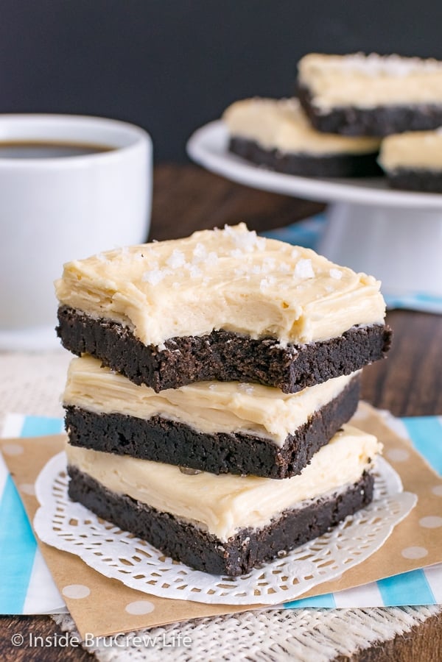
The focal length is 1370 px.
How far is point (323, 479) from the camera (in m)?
0.368
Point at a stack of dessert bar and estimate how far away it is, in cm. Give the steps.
Position in the image: (218, 394)
Edges: (174, 241), (268, 559)
Span in pixels = √((268 − 174)² + (559 − 241)²) = 332 px
True span ≈ 8.6 cm
Depth = focal length × true span / span in pixels = 1370 × 8.6 / 332 = 35.5 cm
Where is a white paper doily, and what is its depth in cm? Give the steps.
Position in the image: (202, 585)
Edges: (40, 538), (376, 549)
Span in pixels = √((376 − 40)² + (549 − 538)²) = 336 px
True span ≈ 8.8 cm
Depth = focal length × true span / span in pixels = 1370 × 8.8 / 336 = 35.9 cm
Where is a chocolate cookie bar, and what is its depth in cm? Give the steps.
Position in the image: (221, 312)
Edges: (59, 300), (383, 321)
Span in pixels = √((383 − 59)² + (321 − 300)²) = 325 px
True span ≈ 8.3 cm
Depth = focal length × true span / span in pixels = 1370 × 8.3 / 325 = 35.0 cm
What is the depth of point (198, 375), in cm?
35.4
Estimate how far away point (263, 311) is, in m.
0.346
